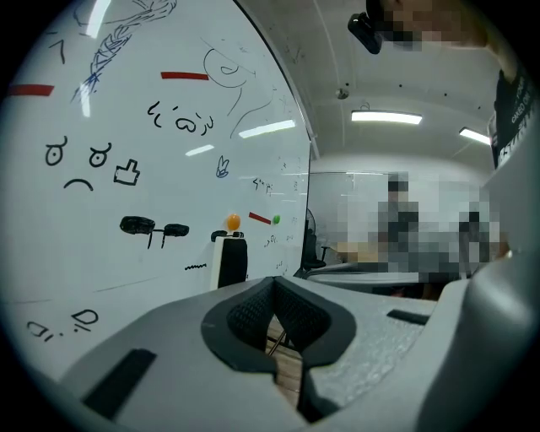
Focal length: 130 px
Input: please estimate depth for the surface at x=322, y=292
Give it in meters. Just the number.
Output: 0.069
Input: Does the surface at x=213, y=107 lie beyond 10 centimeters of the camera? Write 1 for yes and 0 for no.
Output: 1
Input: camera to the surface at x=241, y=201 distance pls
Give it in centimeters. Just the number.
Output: 24.6
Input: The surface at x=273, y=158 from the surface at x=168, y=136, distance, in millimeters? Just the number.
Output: 280
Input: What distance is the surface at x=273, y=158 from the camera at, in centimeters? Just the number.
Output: 34.9
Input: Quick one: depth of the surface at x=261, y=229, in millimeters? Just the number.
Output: 319
